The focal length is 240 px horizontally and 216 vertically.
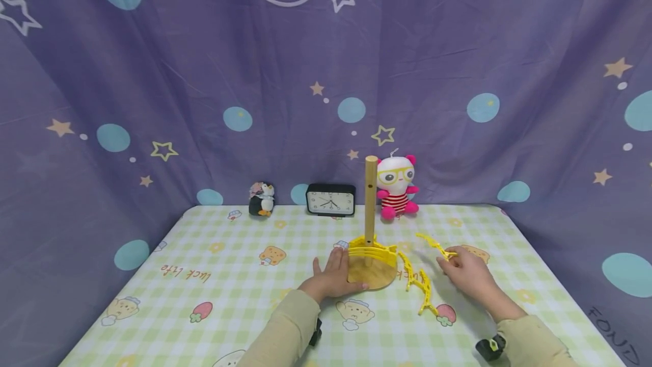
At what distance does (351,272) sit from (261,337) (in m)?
0.25

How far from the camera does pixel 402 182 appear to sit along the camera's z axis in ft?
2.20

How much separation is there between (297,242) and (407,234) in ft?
0.99

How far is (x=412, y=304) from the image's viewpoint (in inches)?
20.11

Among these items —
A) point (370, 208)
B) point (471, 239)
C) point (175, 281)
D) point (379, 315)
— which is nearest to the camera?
point (370, 208)

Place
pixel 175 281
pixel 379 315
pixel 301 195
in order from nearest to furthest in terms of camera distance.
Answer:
pixel 379 315 → pixel 175 281 → pixel 301 195

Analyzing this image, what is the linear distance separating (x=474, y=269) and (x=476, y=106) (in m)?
0.41

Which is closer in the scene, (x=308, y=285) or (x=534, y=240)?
(x=308, y=285)

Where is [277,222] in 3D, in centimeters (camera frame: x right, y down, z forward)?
(-16.7, 12.9, 73.0)

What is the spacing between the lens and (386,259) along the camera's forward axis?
1.726 ft

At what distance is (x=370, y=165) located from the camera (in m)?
0.39

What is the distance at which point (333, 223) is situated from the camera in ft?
2.35

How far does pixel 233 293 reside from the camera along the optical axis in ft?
1.80

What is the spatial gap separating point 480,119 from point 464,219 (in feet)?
1.03

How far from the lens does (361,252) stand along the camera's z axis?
1.796 feet

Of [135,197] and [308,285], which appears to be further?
[135,197]

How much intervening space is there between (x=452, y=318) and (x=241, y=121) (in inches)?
27.60

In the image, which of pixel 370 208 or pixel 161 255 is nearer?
pixel 370 208

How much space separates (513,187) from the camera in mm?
666

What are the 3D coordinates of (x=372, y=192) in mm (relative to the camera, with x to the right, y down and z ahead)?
(70, 16, 425)

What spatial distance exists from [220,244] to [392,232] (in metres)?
0.48

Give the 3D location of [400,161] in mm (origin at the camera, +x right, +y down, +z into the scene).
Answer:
(189, -70, 681)

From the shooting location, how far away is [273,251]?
0.64 metres
